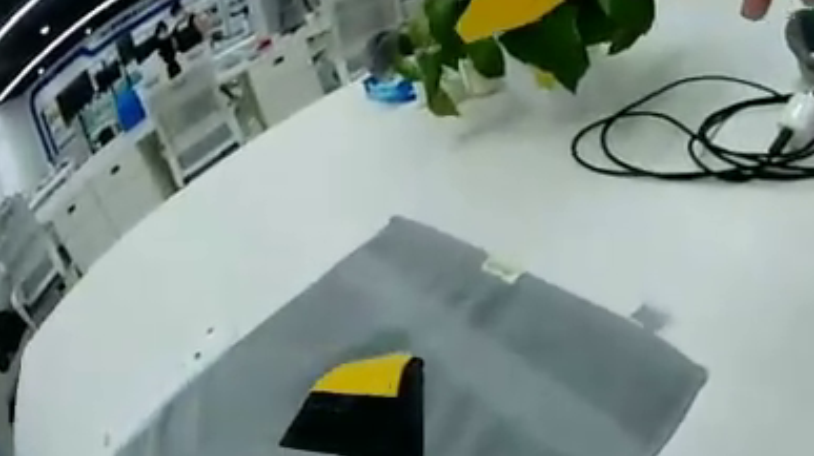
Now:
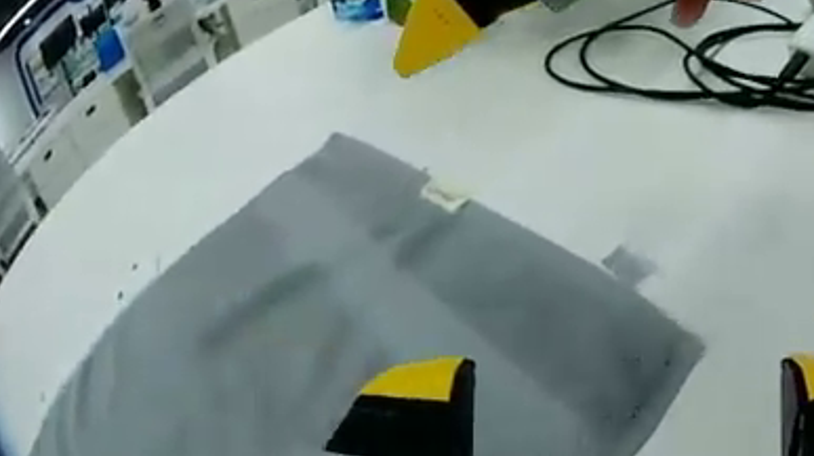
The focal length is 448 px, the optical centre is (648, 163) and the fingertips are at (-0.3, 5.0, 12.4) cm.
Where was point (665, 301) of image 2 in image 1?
[680, 342]
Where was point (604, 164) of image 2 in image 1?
[628, 239]
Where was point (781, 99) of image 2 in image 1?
[769, 173]
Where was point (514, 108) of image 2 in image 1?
[547, 191]
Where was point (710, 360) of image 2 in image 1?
[713, 387]
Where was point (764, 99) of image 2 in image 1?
[754, 174]
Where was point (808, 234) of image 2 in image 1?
[792, 285]
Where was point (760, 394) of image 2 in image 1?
[754, 420]
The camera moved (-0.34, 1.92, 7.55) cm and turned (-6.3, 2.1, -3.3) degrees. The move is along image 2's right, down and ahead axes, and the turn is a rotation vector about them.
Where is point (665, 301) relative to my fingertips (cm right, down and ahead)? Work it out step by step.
Same point in image 1: (680, 342)
Lens distortion: too large to triangulate
Depth by eye ≈ 20.5 cm
Right of the camera ≈ 0.8 cm
Down from the camera ≈ 6.5 cm
Offset = (right, down, depth) − fingertips = (0.8, 6.5, 20.5) − (-0.3, 5.0, 12.4) = (1.1, 1.5, 8.1) cm
Would the fingertips close on that exact spot? no
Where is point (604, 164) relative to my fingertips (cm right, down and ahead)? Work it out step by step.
Same point in image 1: (628, 239)
Lens distortion: small
Corrected for the turn = (628, 239) rotated by (6.3, -2.1, 3.3) degrees = (609, 187)
Parallax in y = 187 − 164 = 23 px
Pixels from centre = 187 − 163 = 24 px
Depth = (focal length × move down − pixels from centre × move ahead) / parallax = (448 × 1.92 − 24 × 7.55) / 23 = (860.16 − 181.2) / 23 = 678.96 / 23 = 29.5 cm
Right of the camera = (x − centre x) × depth / focal length = (604 − 648) × 29.5 / 448 = -2.9 cm
Down from the camera = (y − centre y) × depth / focal length = (164 − 163) × 29.5 / 448 = 0.1 cm
Offset = (right, down, depth) − fingertips = (-2.9, 0.1, 29.5) − (-0.3, 5.0, 12.4) = (-2.6, -4.9, 17.1) cm
Would the fingertips close on that exact spot? no
